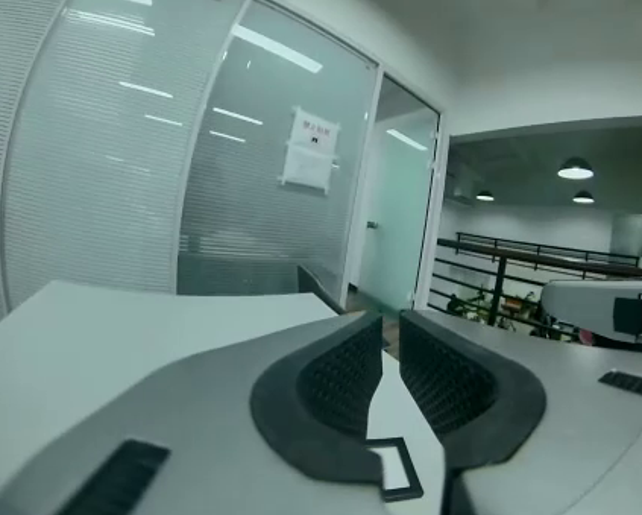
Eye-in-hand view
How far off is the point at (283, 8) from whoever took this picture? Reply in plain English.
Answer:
That's 3.4 feet.
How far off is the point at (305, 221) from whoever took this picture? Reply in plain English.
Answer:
That's 5.3 feet.
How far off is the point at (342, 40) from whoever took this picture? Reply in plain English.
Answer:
That's 4.1 feet.
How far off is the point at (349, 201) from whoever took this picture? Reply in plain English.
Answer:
That's 5.6 feet.
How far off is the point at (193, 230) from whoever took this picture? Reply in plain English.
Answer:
That's 4.3 feet.
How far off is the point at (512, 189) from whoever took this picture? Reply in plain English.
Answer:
That's 14.1 feet.
